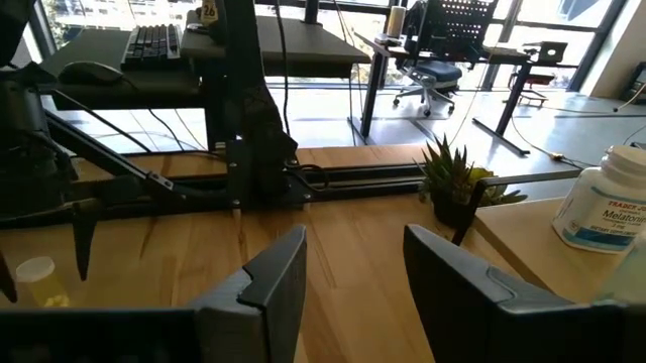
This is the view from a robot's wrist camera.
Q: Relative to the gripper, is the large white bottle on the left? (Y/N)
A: N.
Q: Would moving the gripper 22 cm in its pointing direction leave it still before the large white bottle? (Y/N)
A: N.
